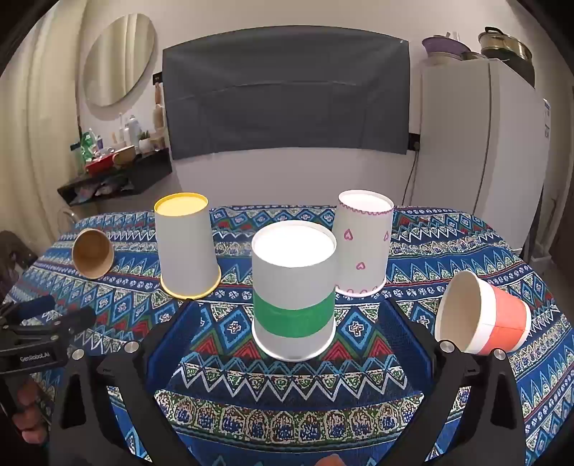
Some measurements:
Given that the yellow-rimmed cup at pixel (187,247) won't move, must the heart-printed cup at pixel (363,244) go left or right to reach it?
Left
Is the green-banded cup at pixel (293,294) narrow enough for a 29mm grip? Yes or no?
No
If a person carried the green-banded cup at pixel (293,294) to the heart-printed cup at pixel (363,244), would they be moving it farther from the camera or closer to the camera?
Farther
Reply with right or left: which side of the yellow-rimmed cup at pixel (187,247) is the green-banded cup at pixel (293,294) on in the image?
Right
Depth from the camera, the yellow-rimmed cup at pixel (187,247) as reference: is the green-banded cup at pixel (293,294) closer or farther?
Closer
